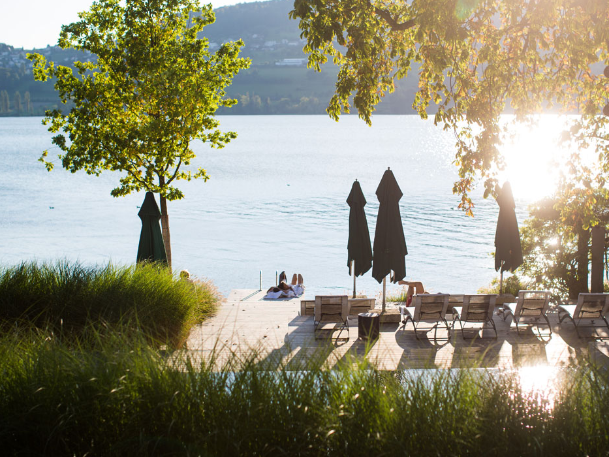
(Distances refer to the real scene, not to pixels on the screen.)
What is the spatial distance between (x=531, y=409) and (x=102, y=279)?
713 cm

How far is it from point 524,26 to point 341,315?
625 centimetres

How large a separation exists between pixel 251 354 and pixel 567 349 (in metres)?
6.03

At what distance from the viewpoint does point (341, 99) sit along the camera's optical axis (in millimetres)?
12198

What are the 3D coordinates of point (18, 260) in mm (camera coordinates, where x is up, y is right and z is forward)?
(-1811, -15948, 35975)

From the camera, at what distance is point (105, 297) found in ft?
30.5

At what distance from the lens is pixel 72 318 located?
9069 millimetres

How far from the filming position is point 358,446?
4266 millimetres

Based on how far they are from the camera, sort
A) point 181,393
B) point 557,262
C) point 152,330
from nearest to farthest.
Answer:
point 181,393
point 152,330
point 557,262

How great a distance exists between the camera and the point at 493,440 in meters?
4.25

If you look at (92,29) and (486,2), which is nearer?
(486,2)

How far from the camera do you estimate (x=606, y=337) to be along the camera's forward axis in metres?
10.1

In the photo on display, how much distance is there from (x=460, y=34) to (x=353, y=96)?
3.83 meters

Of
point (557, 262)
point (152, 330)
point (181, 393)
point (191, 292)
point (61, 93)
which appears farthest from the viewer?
point (557, 262)

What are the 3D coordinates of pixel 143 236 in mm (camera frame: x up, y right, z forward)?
(-161, -3406, 13549)

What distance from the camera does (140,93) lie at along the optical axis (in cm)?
1730

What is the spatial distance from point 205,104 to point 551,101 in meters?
9.14

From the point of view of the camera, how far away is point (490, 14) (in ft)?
36.0

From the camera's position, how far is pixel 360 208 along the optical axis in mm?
12516

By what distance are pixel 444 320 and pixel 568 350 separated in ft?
8.47

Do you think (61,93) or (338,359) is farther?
(61,93)

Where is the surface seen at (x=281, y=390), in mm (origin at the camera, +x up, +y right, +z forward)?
(-1184, -166, 4609)

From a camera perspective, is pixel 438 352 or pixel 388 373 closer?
pixel 388 373
